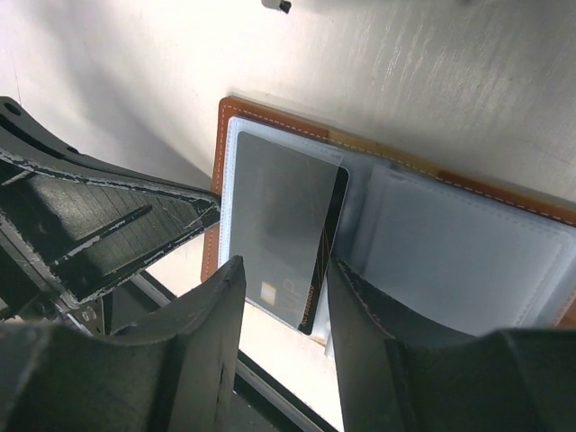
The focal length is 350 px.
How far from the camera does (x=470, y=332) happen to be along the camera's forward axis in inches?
5.00

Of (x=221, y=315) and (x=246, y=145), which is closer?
(x=221, y=315)

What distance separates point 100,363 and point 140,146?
0.666ft

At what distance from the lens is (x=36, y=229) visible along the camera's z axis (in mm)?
153

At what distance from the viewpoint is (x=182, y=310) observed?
0.09 metres

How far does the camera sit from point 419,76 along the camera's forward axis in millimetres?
120

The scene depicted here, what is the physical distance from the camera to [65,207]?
0.519 ft

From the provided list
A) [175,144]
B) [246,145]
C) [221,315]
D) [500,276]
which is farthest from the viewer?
[175,144]

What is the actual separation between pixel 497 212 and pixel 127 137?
0.688 ft

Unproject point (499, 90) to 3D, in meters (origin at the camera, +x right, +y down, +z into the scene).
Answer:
(0.066, -0.039, 0.108)

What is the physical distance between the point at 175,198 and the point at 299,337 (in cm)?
10.0

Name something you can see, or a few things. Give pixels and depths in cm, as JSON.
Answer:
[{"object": "grey credit card", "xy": [279, 216], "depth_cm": 16.3}]

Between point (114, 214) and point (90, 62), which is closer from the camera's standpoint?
point (114, 214)

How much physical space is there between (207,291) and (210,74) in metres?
0.12

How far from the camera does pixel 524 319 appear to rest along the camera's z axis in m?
0.12

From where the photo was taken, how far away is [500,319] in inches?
4.74

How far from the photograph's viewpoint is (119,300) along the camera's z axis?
0.30 m

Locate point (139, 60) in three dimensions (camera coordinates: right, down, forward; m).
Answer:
(-0.081, -0.086, 0.196)
